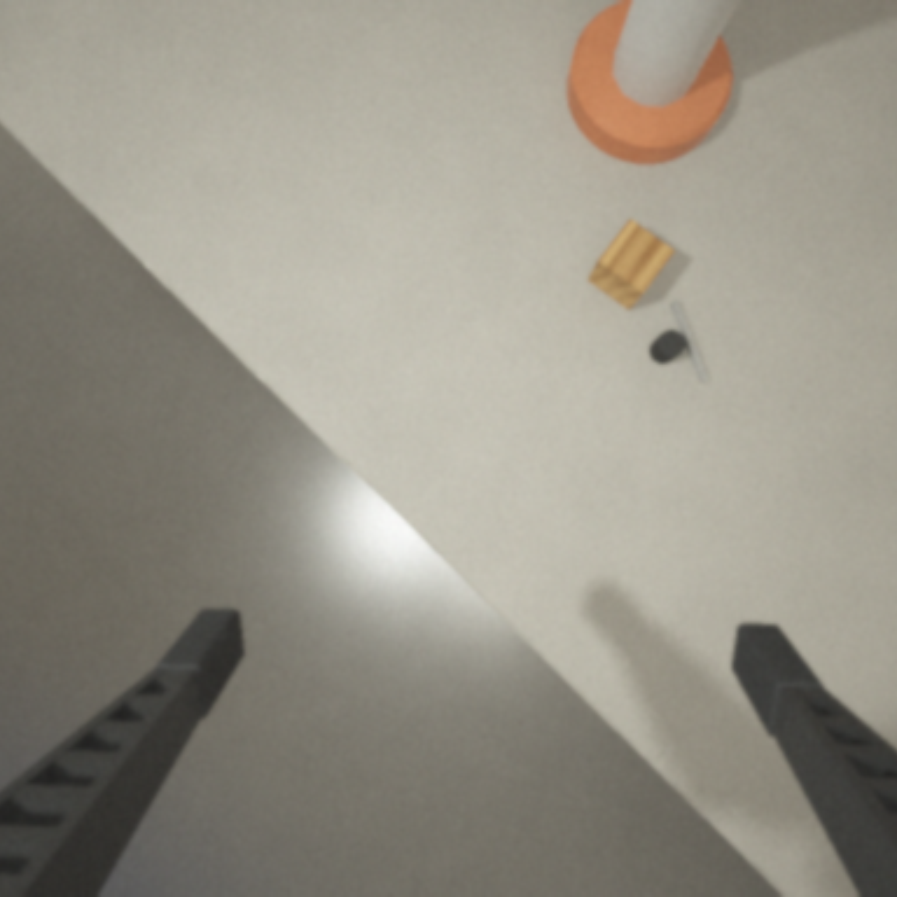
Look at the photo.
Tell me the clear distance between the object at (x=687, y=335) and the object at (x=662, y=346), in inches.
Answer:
approximately 0.2 in
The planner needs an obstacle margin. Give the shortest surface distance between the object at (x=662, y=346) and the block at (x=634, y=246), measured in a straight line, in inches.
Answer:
approximately 0.8 in
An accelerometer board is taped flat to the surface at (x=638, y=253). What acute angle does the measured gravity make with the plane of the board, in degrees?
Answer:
approximately 90°
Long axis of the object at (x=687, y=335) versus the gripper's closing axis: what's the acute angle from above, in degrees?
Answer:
approximately 70°
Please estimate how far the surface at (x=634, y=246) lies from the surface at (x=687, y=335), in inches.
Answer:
approximately 2.3 in
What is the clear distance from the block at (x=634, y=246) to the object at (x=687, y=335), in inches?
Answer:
approximately 0.6 in
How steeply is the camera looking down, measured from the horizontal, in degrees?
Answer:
approximately 83°
